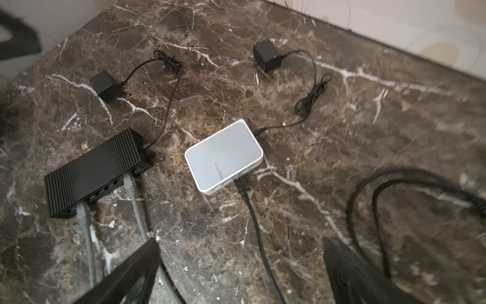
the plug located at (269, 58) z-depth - 0.30 metres
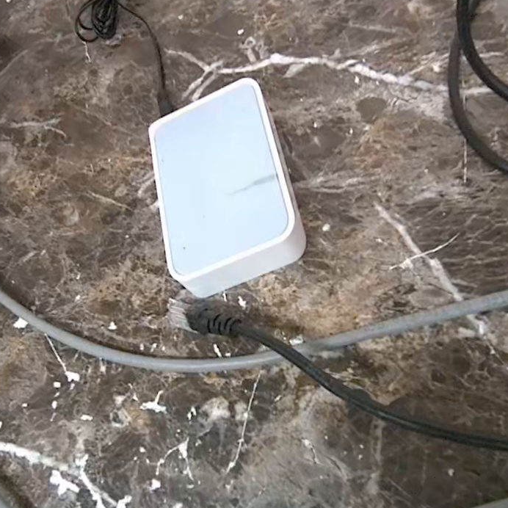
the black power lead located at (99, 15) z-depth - 0.36 metres
